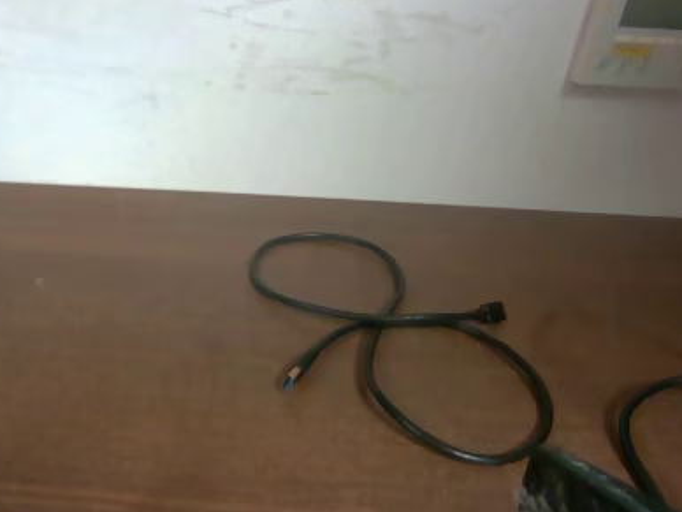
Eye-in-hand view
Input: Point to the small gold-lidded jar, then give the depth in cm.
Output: Not visible
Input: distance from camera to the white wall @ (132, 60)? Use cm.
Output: 53.7 cm
